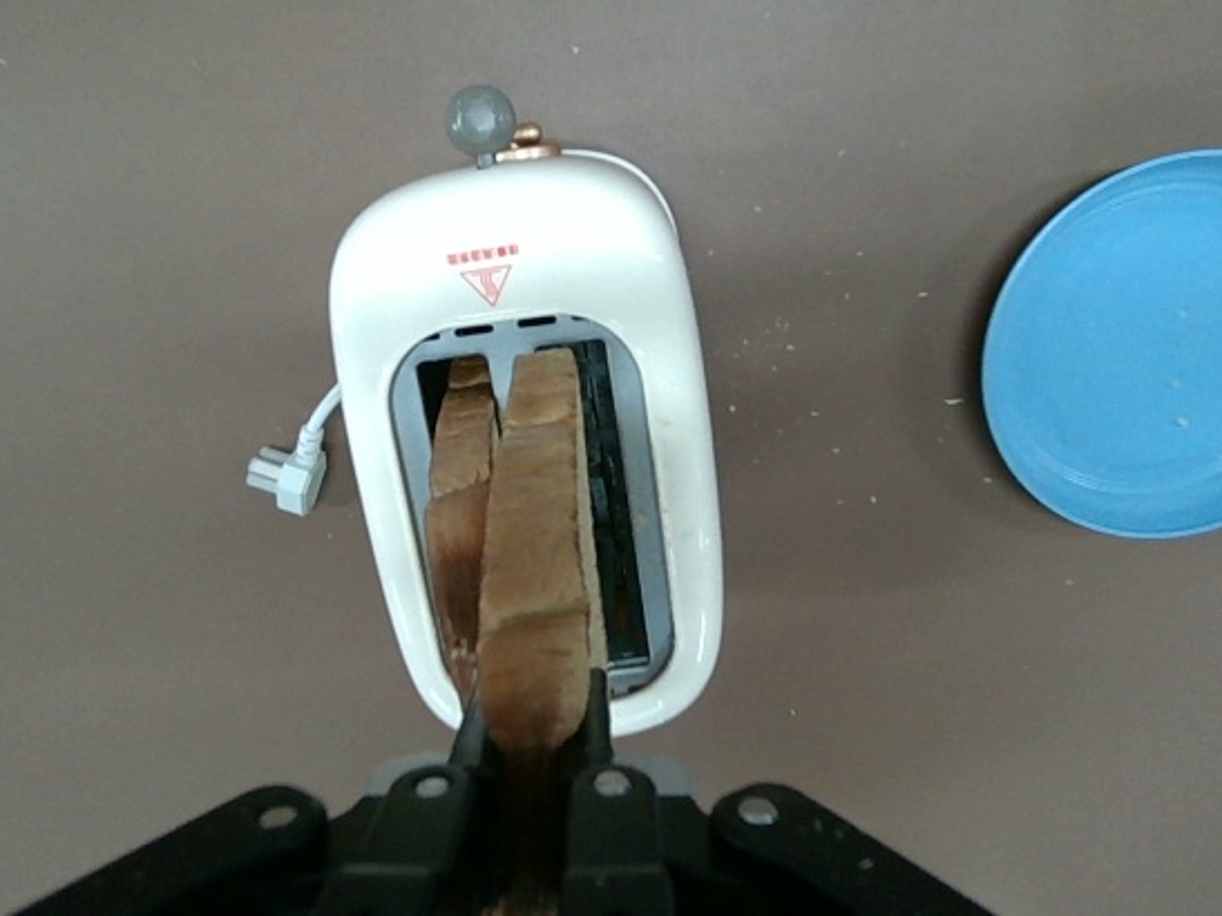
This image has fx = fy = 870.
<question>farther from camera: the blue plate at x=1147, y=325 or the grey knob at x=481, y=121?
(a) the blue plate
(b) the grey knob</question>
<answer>a</answer>
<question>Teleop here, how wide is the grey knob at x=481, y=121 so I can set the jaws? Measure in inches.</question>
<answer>1.0 inches.</answer>
